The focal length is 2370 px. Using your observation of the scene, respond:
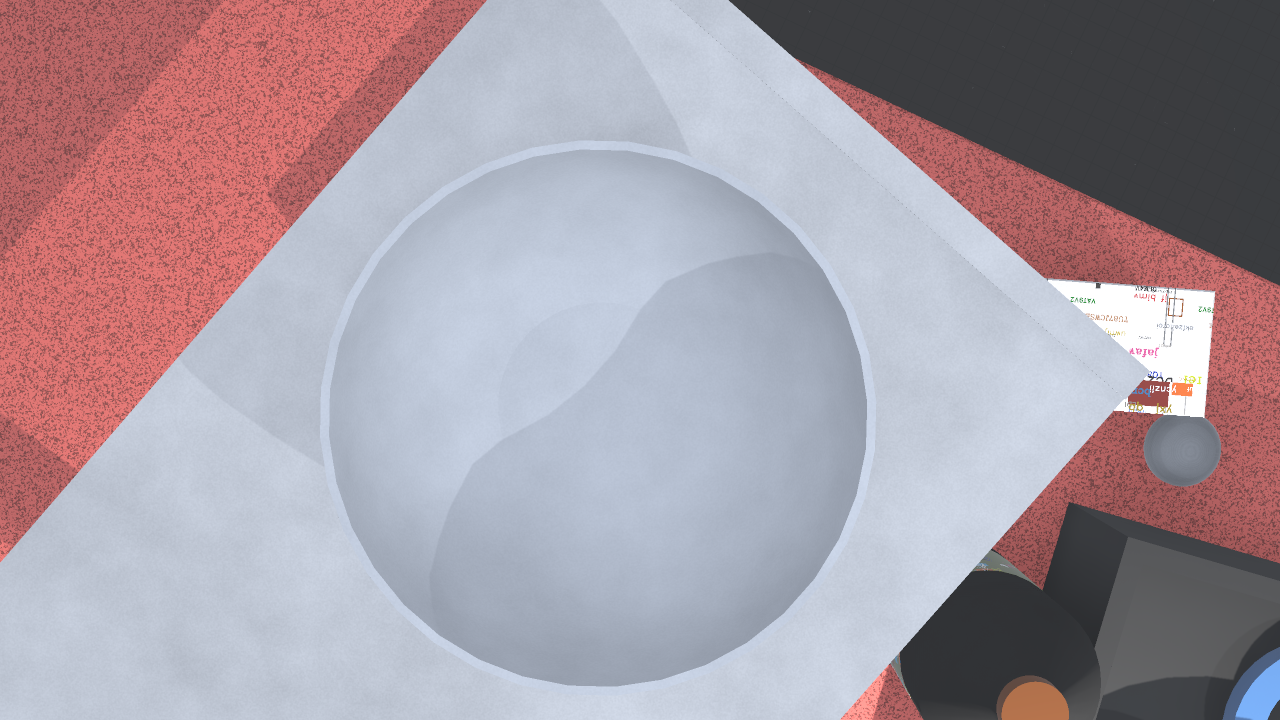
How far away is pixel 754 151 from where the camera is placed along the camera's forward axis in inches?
33.44

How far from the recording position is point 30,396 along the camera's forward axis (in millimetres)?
1361

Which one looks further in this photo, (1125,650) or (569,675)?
(1125,650)

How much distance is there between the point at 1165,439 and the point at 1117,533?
0.12 metres

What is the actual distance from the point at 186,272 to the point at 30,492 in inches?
6.14

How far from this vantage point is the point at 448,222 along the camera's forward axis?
31.57 inches

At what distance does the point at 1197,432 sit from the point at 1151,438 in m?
0.03

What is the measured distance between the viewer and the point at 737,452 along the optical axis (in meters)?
0.85

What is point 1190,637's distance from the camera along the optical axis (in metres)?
1.36

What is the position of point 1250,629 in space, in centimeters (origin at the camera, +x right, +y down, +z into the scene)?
(35.0, 15.5, 135.9)

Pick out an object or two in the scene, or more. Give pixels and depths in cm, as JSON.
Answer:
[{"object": "bottle", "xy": [1000, 653], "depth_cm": 109.0}, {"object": "bowl", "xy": [598, 418], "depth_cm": 85.0}]

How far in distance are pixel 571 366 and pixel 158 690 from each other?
19.1 cm

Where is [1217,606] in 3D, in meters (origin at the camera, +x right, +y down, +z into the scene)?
(0.331, 0.141, 1.359)

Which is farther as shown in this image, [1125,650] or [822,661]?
[1125,650]

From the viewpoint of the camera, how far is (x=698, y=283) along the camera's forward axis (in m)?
0.84

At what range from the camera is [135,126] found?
4.440ft

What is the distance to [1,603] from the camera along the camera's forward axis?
858 millimetres

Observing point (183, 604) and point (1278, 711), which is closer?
point (183, 604)
